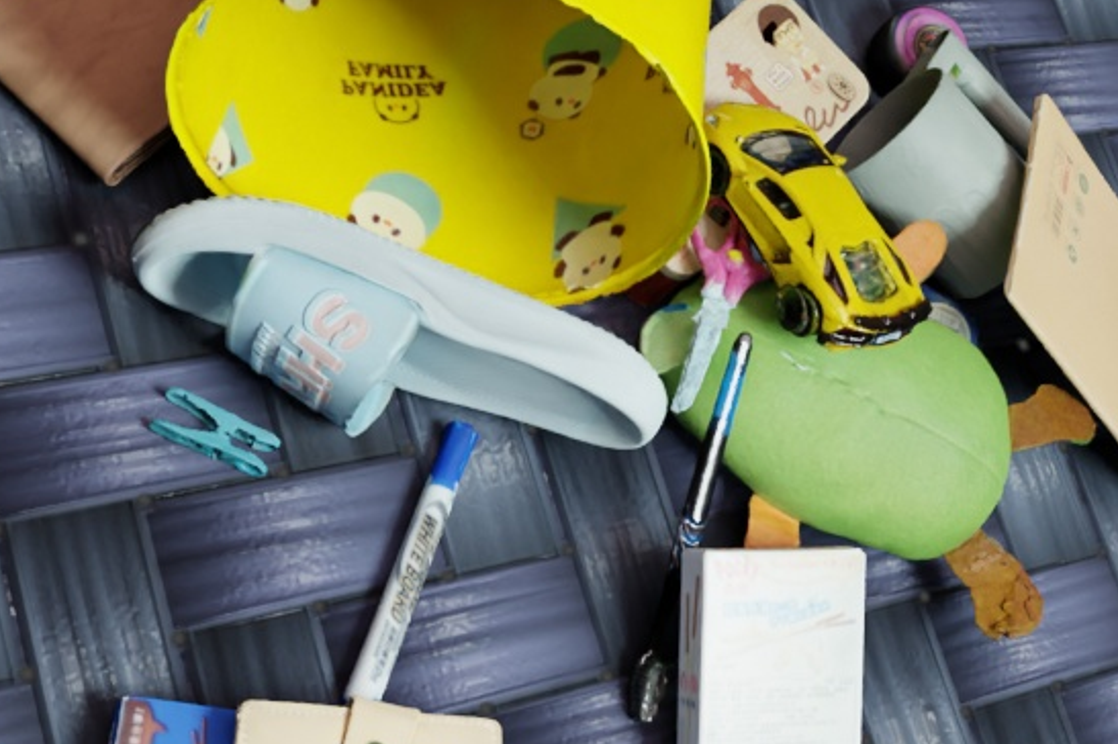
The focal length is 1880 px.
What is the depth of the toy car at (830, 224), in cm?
90.9
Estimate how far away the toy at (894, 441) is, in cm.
94.8
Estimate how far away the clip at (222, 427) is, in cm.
83.5
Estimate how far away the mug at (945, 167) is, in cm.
104.1
